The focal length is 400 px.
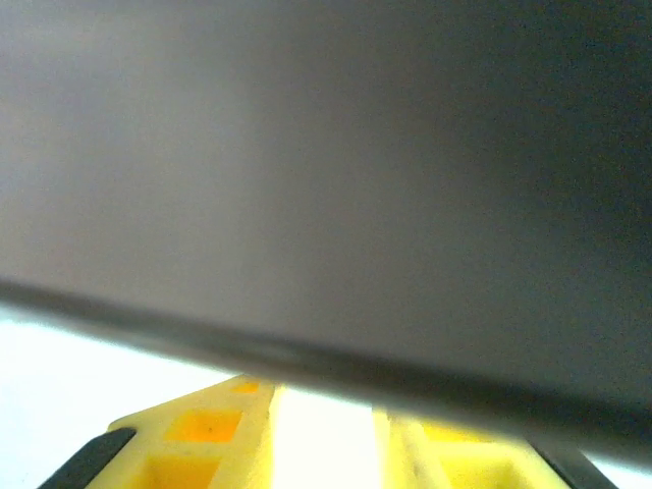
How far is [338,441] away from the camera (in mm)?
113

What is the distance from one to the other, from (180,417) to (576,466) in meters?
0.062

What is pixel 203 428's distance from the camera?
73 millimetres

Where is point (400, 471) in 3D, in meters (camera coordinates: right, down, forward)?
(0.012, 0.036, 0.063)

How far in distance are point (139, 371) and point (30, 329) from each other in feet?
0.165

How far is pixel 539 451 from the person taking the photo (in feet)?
0.193

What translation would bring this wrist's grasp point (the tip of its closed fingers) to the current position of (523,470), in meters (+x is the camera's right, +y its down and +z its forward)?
(0.026, -0.002, -0.039)

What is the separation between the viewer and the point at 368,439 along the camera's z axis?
4.35 inches

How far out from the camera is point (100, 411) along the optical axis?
14.4 centimetres

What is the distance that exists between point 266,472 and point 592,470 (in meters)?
0.052

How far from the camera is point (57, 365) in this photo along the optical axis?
0.146 meters

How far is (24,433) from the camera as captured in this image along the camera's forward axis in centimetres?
15.8

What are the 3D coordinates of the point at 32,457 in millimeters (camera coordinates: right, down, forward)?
(-117, 85, 159)

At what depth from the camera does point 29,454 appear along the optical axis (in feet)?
0.521

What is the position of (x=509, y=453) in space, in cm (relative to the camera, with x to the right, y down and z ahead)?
(2.7, 3.1, 5.9)

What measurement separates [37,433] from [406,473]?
0.533ft

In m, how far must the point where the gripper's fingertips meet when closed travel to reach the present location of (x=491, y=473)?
0.042

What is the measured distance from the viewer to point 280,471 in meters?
0.122

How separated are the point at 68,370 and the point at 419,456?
0.456 ft
